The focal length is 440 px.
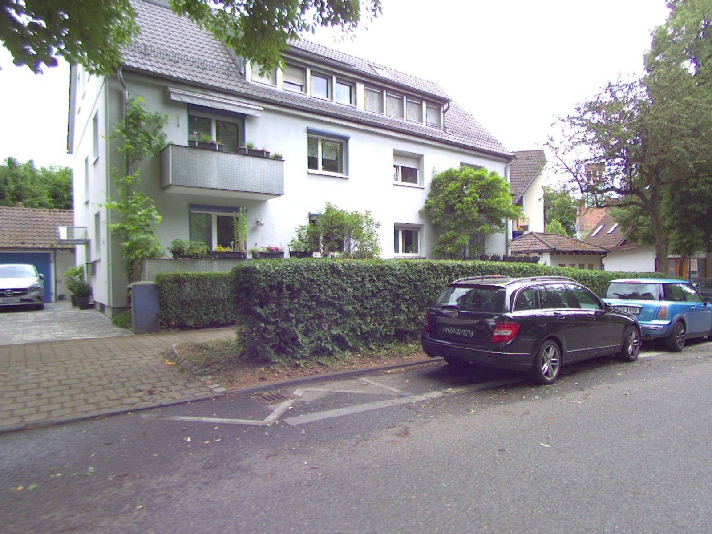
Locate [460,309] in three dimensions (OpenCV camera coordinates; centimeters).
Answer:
(149, 59, 629)

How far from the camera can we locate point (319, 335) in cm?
703

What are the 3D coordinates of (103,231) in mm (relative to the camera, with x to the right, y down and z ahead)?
(-6759, -910, 11621)

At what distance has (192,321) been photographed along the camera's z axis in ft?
34.0

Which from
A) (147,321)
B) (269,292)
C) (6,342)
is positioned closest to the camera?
(269,292)

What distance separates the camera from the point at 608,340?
7.51 metres

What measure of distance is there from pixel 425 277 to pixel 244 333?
3593 mm

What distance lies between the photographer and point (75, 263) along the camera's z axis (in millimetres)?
18544

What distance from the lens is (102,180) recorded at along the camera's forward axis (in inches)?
461

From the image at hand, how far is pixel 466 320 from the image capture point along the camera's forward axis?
20.0 ft

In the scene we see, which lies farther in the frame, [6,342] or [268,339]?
[6,342]

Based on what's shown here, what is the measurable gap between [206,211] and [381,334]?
26.4 feet

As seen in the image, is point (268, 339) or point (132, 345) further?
point (132, 345)

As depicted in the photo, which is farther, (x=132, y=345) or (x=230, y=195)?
(x=230, y=195)

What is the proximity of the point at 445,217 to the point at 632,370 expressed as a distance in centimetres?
1200

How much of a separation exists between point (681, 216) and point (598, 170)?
24.7ft

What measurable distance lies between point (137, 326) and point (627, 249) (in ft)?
112

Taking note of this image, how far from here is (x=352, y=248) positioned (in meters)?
15.5

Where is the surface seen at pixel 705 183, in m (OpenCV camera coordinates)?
(14.70, -3.40, 18.78)

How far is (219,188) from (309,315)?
22.3ft

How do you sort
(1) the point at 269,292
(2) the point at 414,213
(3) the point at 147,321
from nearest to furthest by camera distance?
(1) the point at 269,292 → (3) the point at 147,321 → (2) the point at 414,213

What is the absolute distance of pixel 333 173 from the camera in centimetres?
1587

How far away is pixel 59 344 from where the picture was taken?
7.86 m
